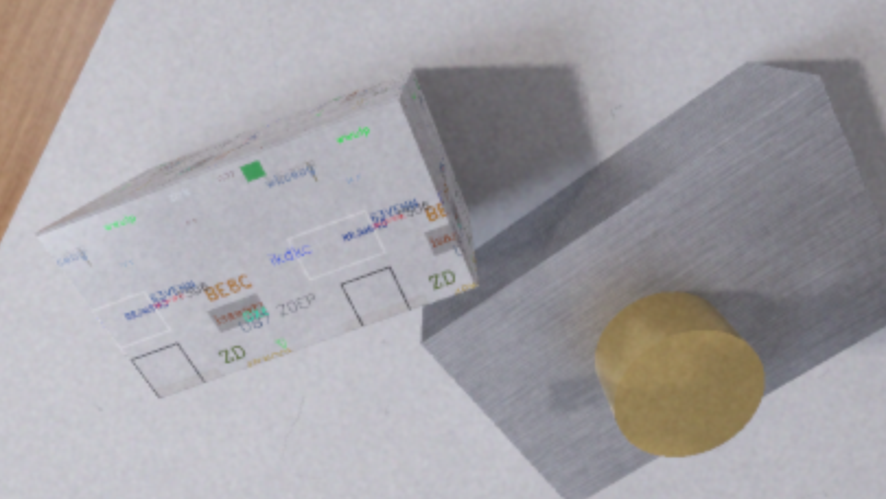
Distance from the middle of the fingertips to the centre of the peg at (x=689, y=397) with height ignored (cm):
5
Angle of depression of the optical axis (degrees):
68
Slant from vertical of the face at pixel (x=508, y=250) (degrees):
0
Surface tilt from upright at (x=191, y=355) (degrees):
90
